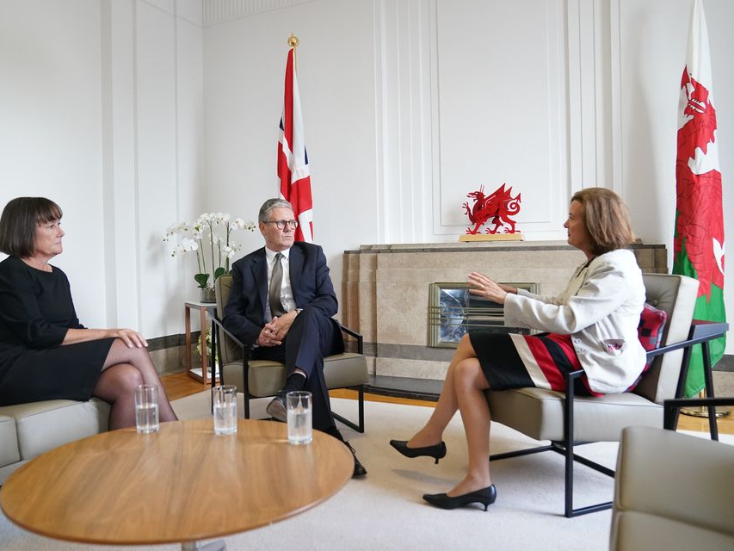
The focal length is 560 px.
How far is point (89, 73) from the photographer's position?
421cm

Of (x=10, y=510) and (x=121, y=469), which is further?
(x=121, y=469)

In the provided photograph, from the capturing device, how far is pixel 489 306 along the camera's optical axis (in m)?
4.09

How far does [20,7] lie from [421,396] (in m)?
3.76

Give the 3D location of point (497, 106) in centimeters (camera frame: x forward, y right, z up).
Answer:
(420, 97, 126)

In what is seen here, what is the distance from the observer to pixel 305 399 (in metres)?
1.62

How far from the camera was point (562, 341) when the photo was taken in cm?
217

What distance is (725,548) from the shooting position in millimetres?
1064

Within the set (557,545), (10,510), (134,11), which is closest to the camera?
(10,510)

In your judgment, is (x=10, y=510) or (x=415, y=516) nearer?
(x=10, y=510)

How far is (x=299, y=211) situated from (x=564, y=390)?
9.03 feet

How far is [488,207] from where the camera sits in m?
4.09

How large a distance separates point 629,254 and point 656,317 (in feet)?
0.88

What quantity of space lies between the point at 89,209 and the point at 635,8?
163 inches

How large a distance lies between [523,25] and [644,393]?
297 cm

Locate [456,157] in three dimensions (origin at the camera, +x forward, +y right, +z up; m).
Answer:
(4.33, 0.69, 0.91)

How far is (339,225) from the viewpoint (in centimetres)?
469

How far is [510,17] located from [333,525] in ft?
12.2

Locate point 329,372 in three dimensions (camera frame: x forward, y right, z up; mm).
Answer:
(2759, -188, -478)

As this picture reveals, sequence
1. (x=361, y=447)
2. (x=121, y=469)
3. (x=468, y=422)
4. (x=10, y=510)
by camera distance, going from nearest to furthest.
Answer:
(x=10, y=510) → (x=121, y=469) → (x=468, y=422) → (x=361, y=447)

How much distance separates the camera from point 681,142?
3462mm

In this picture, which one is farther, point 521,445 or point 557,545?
point 521,445

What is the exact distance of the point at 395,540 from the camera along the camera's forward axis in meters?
1.86
